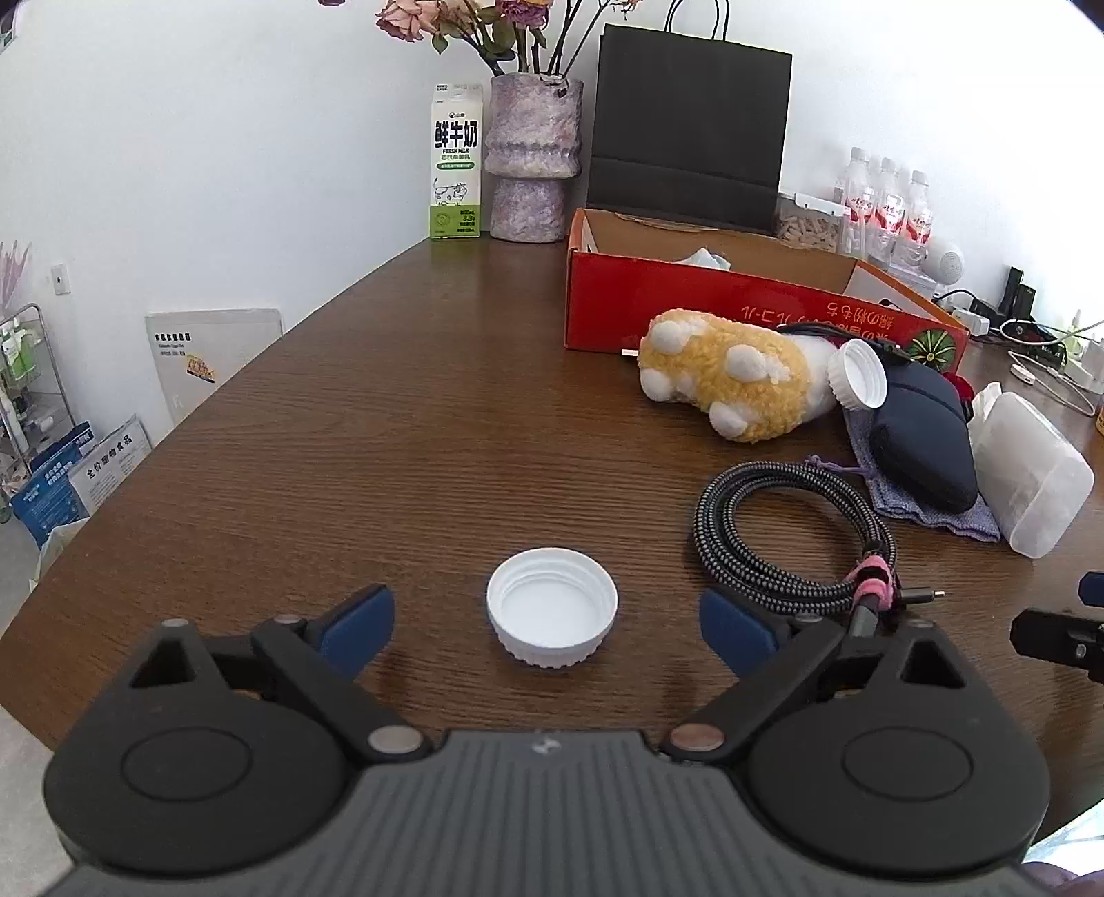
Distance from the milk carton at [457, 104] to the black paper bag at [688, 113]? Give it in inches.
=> 12.2 inches.
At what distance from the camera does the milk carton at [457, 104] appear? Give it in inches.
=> 22.7 inches.
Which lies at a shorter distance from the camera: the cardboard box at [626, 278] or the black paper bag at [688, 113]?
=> The cardboard box.
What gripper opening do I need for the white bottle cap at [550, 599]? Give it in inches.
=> 1.6 inches.
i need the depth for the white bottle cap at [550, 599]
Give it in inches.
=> 6.3 inches.
